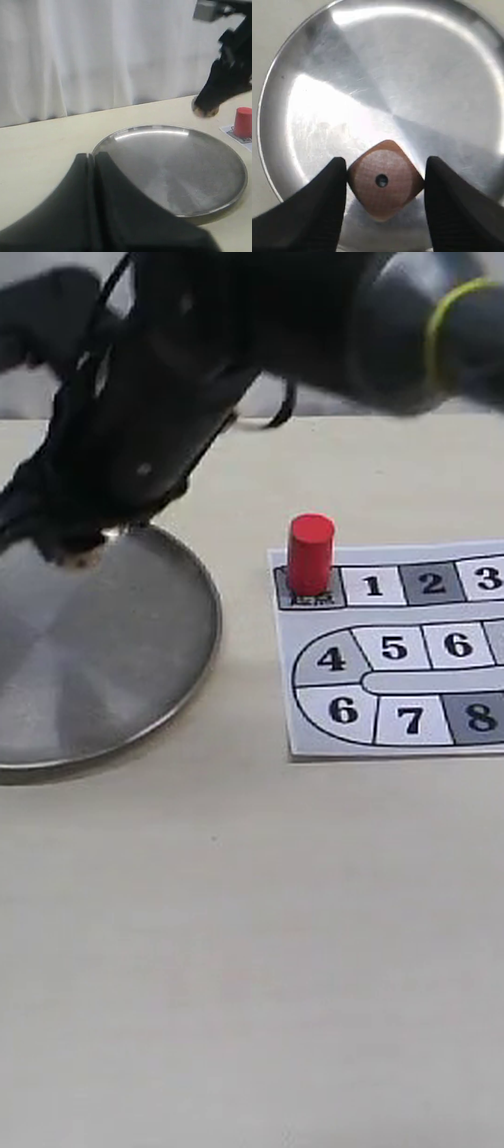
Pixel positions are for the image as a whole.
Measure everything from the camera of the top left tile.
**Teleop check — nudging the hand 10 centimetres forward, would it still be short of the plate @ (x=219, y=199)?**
yes

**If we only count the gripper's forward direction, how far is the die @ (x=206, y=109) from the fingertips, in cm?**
24.8

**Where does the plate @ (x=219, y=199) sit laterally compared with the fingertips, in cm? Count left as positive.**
-18.0

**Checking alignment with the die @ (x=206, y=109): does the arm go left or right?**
right

